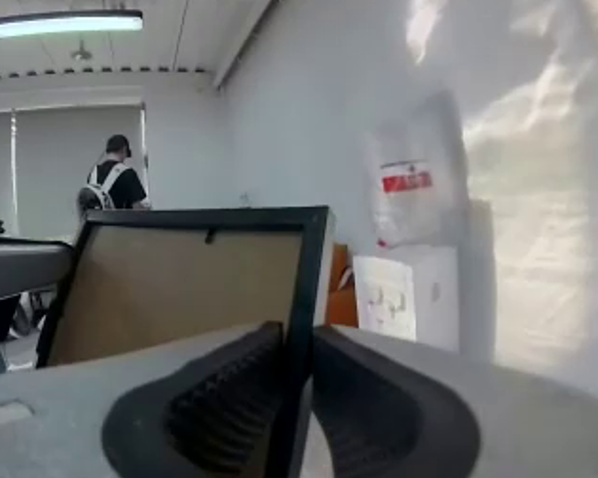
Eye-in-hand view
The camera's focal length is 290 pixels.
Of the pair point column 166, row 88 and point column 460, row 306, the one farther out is point column 166, row 88.
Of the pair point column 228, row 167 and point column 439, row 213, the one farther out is point column 228, row 167.
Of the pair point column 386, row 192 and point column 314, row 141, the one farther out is point column 314, row 141.
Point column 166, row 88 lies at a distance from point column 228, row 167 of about 1.46 m.
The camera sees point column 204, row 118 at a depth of 3.61 m.
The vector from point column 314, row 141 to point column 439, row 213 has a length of 1.11 m.
